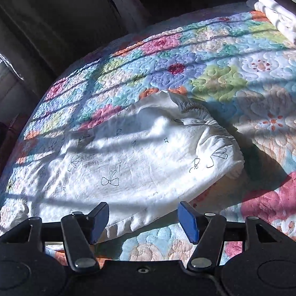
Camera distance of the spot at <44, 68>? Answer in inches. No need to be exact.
Close to 43 in.
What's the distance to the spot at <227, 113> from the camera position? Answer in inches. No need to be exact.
Its depth is about 13 in.
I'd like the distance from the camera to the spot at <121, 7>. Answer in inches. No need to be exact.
Looks like 37 in.
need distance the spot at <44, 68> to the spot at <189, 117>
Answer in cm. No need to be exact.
Around 116 cm, point to point.
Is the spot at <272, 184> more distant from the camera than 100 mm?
Yep
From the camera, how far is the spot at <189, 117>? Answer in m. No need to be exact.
Roughly 0.34 m.
